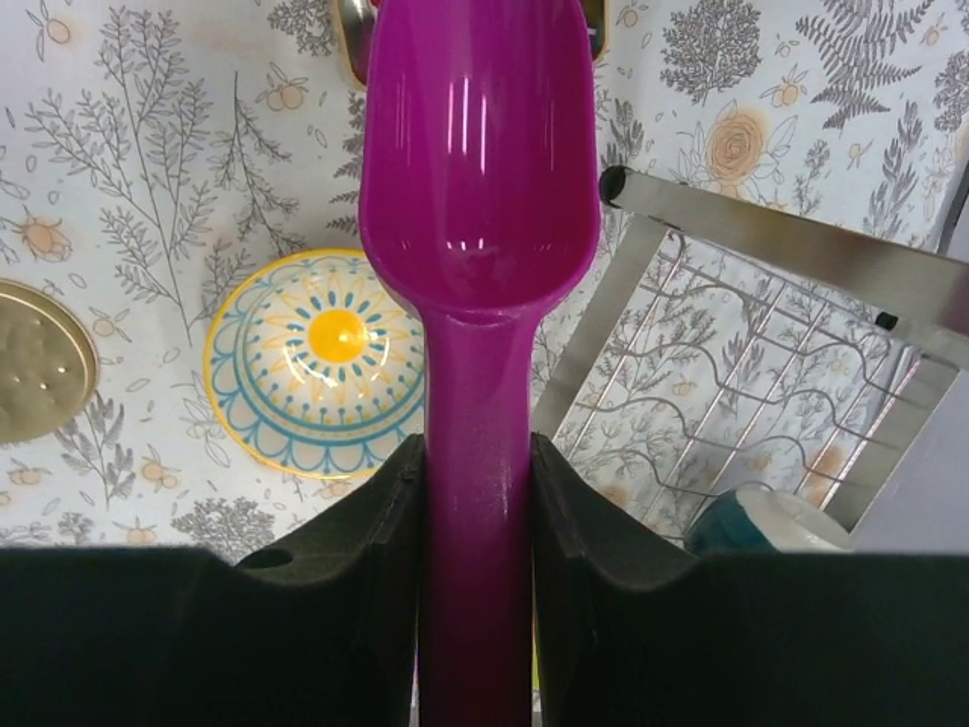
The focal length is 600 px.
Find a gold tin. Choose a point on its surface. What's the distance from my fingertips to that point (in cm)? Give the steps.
Where the fingertips would meet: pixel (479, 447), depth ≈ 14.9 cm
Gold tin: pixel (49, 359), depth ≈ 28.8 cm
Forward = object depth − fingertip depth = 28.8 − 14.9 = 13.9 cm
Right of the fingertips ≈ -21.2 cm
Down from the fingertips ≈ -2.4 cm
Distance = √(forward² + right² + down²) = √(13.9² + (-21.2)² + (-2.4)²) = 25.5 cm
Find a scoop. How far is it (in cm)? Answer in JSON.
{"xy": [479, 205], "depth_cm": 14.9}
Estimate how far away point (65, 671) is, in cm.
3.0
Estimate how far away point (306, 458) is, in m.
0.307
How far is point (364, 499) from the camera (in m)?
0.099
